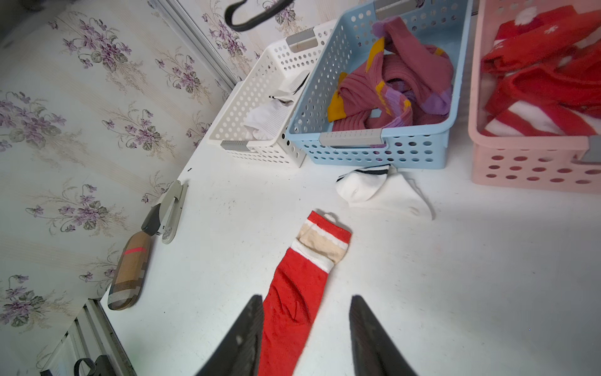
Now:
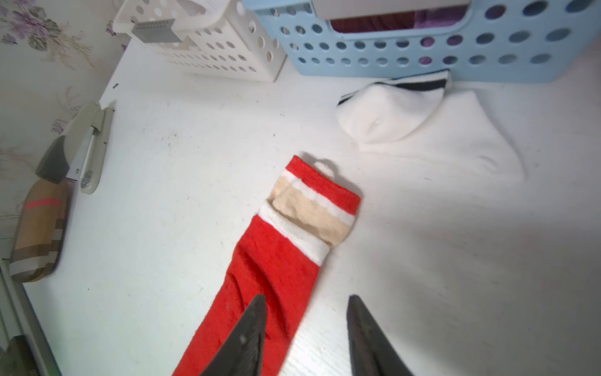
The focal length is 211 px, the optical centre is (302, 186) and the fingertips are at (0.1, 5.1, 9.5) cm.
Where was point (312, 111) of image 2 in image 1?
[322, 185]
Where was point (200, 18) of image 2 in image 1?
[264, 142]
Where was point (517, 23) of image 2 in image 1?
[409, 147]
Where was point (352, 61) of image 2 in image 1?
[343, 159]
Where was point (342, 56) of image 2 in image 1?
[337, 157]
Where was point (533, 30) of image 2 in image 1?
[417, 150]
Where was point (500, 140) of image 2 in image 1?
[419, 198]
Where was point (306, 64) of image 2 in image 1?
[318, 159]
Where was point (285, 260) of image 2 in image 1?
[308, 274]
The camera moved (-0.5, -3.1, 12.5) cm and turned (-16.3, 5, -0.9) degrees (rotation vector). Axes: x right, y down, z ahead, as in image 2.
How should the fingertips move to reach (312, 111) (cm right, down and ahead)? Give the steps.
In image 1: (322, 185)
Lens distortion: small, but non-square pixels can throw off triangulation
Estimated depth ≈ 20.5 cm
Right of the camera ≈ 1.0 cm
Down from the camera ≈ -6.8 cm
From the fingertips = (right, down, depth) - fingertips = (1.0, -6.8, 20.5) - (0.1, 5.1, 9.5) = (0.9, -11.9, 11.0) cm
Would the fingertips close on that exact spot? no
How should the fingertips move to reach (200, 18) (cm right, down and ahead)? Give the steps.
In image 1: (264, 142)
Lens distortion: small, but non-square pixels can throw off triangulation
Estimated depth ≈ 16.6 cm
Right of the camera ≈ -8.0 cm
Down from the camera ≈ -12.4 cm
From the fingertips = (right, down, depth) - fingertips = (-8.0, -12.4, 16.6) - (0.1, 5.1, 9.5) = (-8.1, -17.5, 7.1) cm
Would the fingertips close on that exact spot? no
